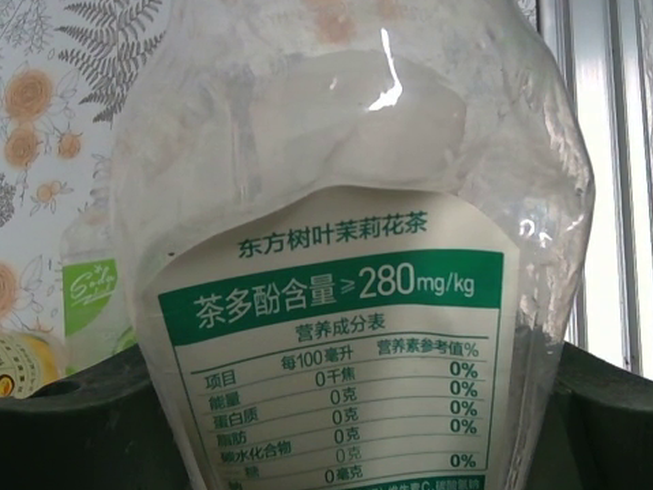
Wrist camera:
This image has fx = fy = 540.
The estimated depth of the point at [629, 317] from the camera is 30.6 cm.
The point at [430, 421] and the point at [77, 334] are 28.7 cm apart.
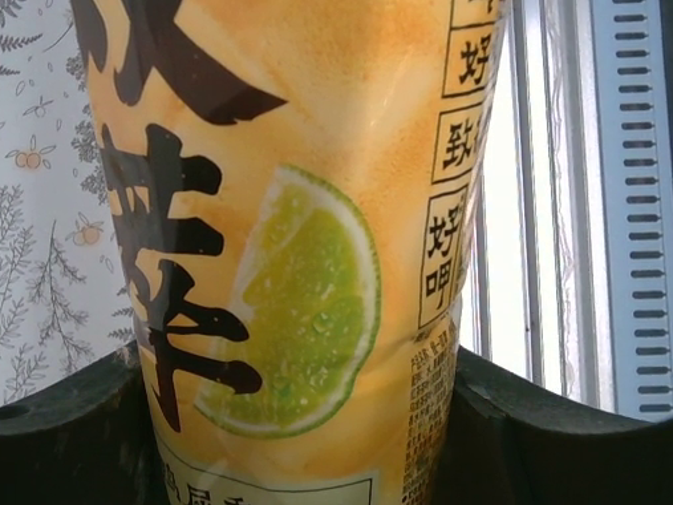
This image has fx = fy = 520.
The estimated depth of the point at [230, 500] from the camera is 7.8 cm.
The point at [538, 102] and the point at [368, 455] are 29.7 cm apart.
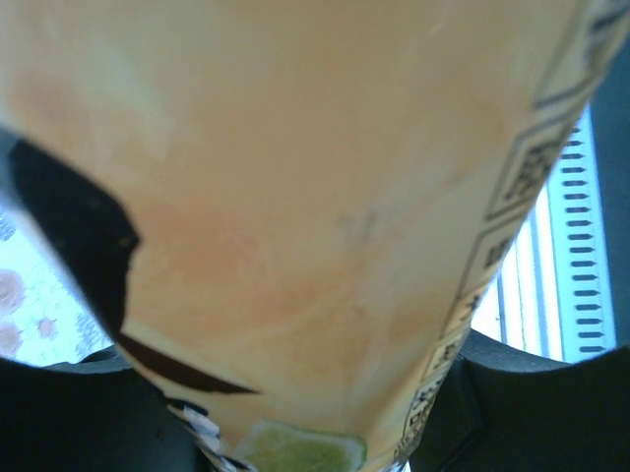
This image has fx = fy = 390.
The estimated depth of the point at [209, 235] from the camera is 4.6 cm.
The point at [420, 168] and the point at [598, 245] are 34.2 cm apart.
